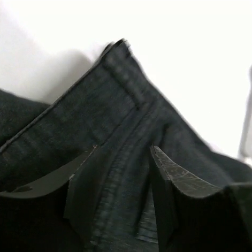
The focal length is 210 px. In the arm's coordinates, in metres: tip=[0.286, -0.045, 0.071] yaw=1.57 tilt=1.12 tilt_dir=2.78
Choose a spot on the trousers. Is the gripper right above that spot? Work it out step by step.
Trousers: pixel (120, 118)
Where the gripper would land: (86, 149)
Offset right in the image: about 0.024 m
Offset up in the image: about 0.030 m
Image right, in the arm's axes = (cos(yaw), sin(yaw)) = (cos(1.57), sin(1.57)) = (0.001, 1.000)
Image up, in the arm's axes = (-sin(yaw), cos(yaw)) = (-1.000, 0.001)
Move = offset right * image right + offset up * image up = 0.024 * (0.001, 1.000) + 0.030 * (-1.000, 0.001) = (-0.030, 0.024) m
New position = tip + move = (0.286, -0.045) + (-0.030, 0.024) = (0.256, -0.021) m
Distance to move = sqrt((-0.030)^2 + 0.024^2) = 0.038 m
Lined up (within 0.02 m)? 0.038 >= 0.02, so no
